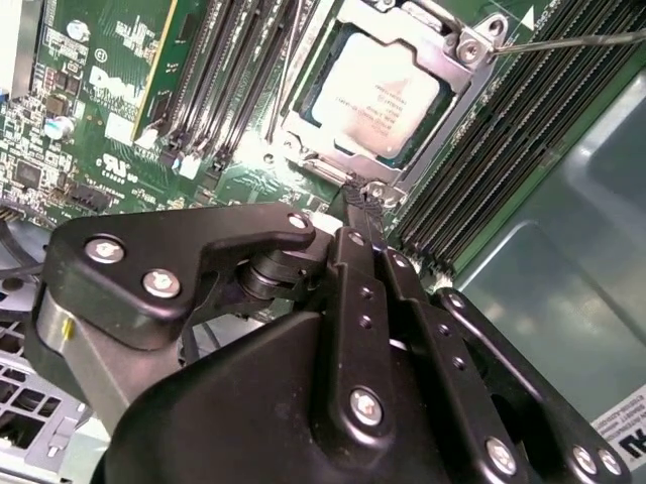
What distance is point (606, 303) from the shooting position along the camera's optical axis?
136mm

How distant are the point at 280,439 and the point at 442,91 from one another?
0.495 ft

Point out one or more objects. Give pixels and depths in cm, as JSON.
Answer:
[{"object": "thin locking lever", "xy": [575, 41], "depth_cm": 11.9}, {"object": "cpu cover", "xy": [444, 63], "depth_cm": 15.8}]

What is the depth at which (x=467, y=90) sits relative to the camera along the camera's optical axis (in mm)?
169

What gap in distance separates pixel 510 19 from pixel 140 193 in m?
0.183

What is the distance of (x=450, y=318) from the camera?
0.102 metres

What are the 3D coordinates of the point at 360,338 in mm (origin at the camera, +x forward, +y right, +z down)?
(77, 8, 19)

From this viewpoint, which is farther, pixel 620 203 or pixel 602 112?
pixel 602 112

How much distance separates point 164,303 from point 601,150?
0.612ft

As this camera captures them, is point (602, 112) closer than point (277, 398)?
No

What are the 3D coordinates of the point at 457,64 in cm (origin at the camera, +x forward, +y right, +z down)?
(15.9, 5.5, -7.0)

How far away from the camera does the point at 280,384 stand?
2.66 inches

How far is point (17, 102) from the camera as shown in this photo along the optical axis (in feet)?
0.590

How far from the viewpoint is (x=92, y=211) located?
20.8cm

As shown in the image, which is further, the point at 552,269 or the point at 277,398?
the point at 552,269

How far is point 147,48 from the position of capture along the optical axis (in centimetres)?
16.7

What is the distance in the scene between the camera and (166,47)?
5.48 inches

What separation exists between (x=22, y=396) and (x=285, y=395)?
0.691 feet
